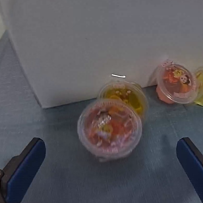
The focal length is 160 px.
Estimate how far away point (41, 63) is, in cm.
11.0
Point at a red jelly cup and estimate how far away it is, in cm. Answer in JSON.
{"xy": [110, 130], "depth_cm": 11.3}
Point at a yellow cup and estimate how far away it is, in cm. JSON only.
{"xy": [125, 95], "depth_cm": 13.0}
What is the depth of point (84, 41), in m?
0.107
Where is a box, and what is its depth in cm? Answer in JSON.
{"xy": [128, 30], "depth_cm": 11.0}
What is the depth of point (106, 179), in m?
0.116
